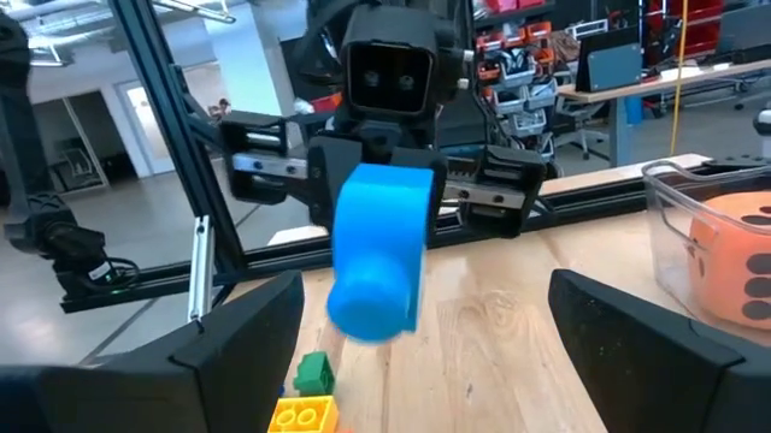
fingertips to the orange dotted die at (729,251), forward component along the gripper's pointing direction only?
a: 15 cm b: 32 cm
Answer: a: 15 cm
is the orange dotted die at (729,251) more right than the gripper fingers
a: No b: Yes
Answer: b: Yes
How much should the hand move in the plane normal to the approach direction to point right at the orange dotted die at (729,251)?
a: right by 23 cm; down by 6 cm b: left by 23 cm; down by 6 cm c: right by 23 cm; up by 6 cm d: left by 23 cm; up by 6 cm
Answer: a: right by 23 cm; down by 6 cm
